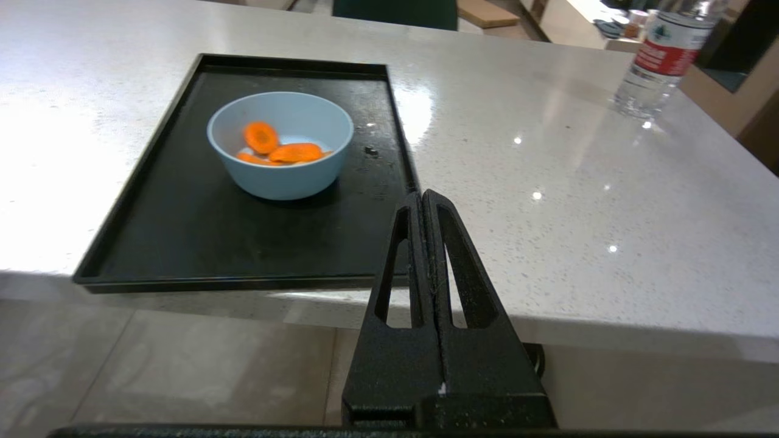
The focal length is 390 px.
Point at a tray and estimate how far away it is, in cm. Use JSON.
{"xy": [193, 236], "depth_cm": 29.3}
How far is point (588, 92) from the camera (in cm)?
58.6
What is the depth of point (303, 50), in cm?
54.8
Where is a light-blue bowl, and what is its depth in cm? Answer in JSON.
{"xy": [309, 120], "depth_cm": 38.5}
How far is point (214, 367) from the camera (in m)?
1.089
